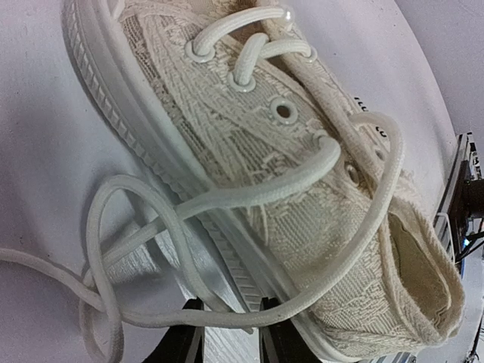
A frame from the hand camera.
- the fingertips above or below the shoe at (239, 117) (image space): below
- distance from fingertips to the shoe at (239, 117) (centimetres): 7.2
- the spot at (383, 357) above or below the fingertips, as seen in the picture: below
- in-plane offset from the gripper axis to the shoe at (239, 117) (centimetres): 0.1 right, 7.2 up
